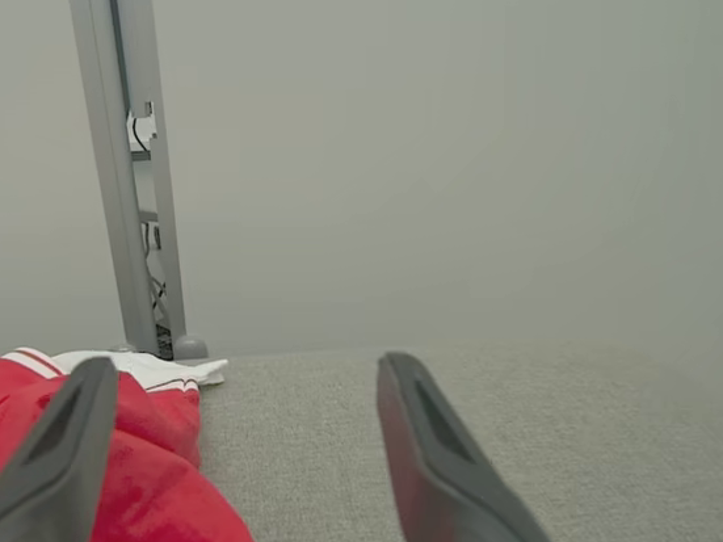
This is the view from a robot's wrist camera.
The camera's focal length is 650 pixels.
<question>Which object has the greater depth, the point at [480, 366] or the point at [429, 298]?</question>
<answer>The point at [429, 298].</answer>
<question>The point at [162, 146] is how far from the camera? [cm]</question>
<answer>About 62.0 cm.</answer>
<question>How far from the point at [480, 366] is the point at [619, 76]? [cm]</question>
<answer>About 38.7 cm.</answer>
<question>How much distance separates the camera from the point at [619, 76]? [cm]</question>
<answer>About 67.4 cm.</answer>
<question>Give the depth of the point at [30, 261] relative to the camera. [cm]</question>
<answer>About 62.1 cm.</answer>
